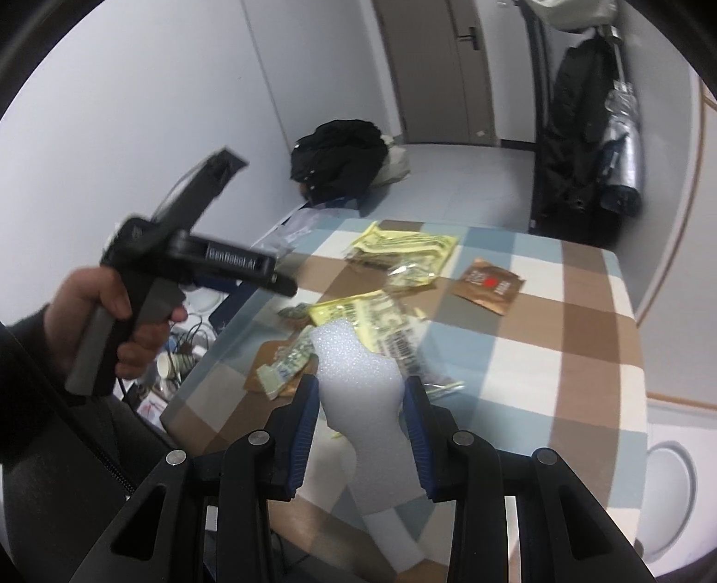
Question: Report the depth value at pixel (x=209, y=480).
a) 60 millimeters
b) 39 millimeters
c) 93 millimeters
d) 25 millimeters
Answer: a)

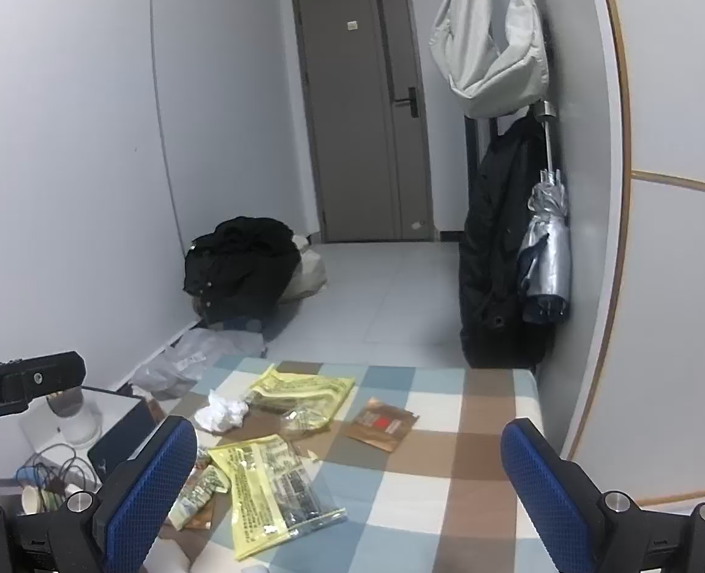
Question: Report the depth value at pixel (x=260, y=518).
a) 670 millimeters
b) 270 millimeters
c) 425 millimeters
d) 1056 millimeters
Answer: b)

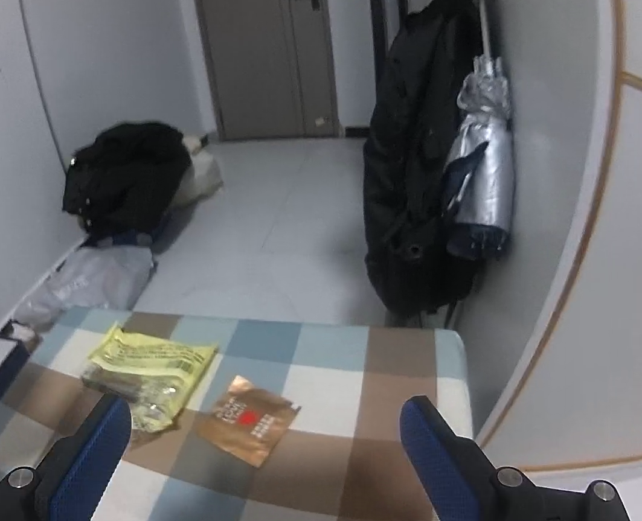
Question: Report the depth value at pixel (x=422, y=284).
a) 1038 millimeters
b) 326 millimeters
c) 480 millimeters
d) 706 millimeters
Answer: c)

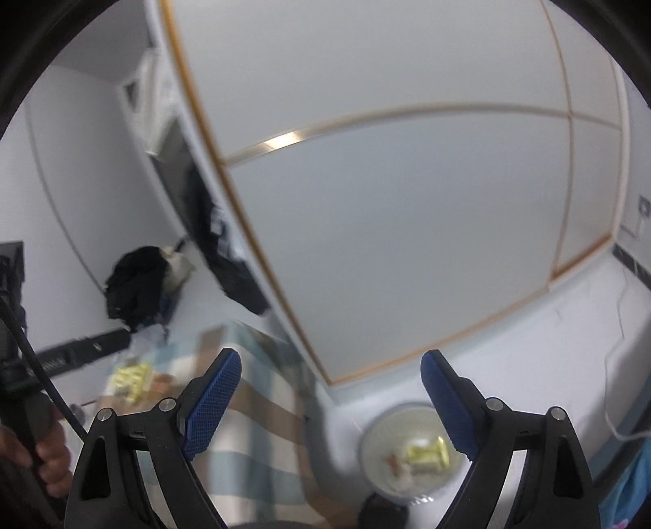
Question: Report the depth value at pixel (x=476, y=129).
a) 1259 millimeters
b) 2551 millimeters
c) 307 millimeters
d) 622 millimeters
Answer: c)

